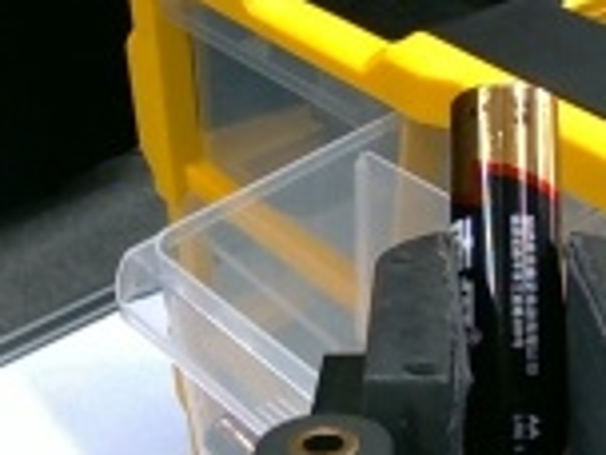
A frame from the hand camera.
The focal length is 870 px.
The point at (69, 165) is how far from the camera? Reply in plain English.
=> Measured from the camera, the point at (69, 165) is 173.1 centimeters away.
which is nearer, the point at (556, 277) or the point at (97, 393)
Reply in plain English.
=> Between the point at (97, 393) and the point at (556, 277), the nearer to the camera turns out to be the point at (556, 277).
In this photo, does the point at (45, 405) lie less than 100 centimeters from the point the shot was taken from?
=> Yes.
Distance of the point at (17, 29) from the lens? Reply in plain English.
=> In camera coordinates, the point at (17, 29) has a depth of 149.8 centimeters.
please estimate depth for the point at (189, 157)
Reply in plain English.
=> The camera sees the point at (189, 157) at a depth of 37.4 centimeters.
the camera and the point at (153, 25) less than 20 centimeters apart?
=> No.
